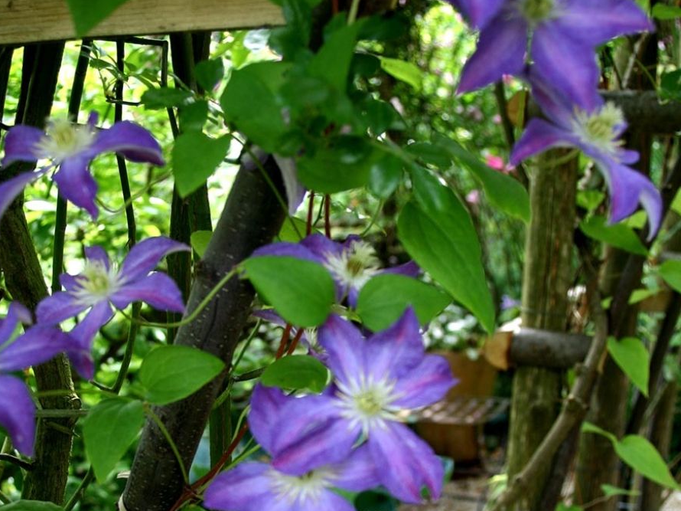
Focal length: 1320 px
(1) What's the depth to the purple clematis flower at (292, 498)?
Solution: 28.9in.
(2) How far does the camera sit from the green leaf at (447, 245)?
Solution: 30.7in.
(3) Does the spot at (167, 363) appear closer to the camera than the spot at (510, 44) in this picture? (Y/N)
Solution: N.
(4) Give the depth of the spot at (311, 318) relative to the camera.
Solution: 29.0in.
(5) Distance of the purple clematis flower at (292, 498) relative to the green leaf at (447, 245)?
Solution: 7.0in.
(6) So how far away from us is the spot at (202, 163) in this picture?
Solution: 29.8in.
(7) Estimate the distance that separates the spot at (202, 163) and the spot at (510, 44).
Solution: 7.4in.
